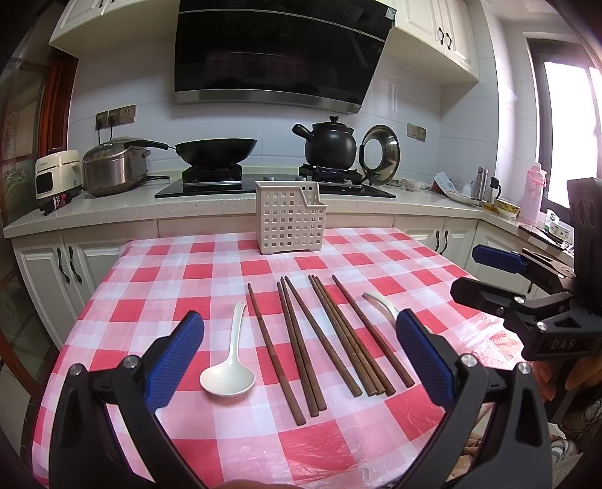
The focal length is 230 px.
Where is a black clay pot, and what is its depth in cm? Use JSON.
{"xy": [329, 145], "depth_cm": 81.0}
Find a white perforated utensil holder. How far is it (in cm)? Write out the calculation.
Pixel: (289, 216)
Edges: (257, 217), (326, 217)
Span in pixels = 326 - 257 = 69 px
Real span ~ 15.0 cm
Depth = focal length * real span / span in pixels = 230 * 15.0 / 69 = 50.0 cm
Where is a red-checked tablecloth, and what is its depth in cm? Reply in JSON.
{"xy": [211, 271], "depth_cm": 41.7}
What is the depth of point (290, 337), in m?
0.278
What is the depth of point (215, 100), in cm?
85.7
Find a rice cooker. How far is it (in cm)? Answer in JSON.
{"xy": [112, 165], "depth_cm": 59.0}
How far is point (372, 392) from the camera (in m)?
0.201
